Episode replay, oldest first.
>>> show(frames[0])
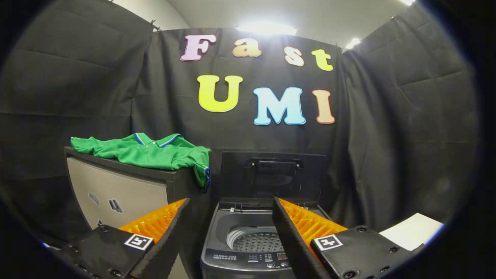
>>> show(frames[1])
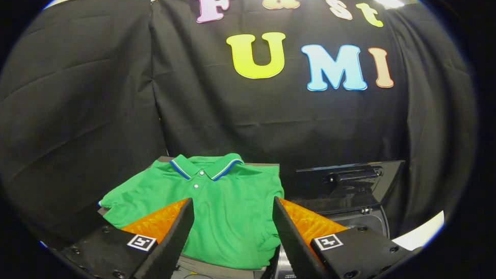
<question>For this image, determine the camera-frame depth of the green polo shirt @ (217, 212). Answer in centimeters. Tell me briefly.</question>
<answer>25.4 centimeters from the camera.</answer>
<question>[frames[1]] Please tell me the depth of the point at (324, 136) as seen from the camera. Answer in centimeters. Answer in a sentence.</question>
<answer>The depth is 87.5 centimeters.</answer>
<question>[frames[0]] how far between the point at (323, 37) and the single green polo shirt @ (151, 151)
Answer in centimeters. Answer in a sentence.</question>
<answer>They're about 323.5 centimeters apart.</answer>
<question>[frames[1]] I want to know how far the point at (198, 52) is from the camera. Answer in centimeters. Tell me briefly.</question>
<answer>Maybe 75.3 centimeters.</answer>
